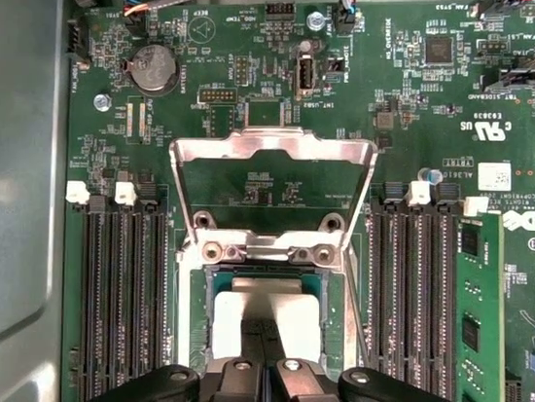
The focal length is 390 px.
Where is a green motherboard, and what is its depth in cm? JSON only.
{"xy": [450, 280], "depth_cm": 15.4}
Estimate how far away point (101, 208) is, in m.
0.154
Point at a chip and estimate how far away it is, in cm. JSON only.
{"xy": [438, 46], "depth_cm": 16.3}
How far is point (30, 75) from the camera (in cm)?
15.1
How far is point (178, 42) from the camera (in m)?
0.173
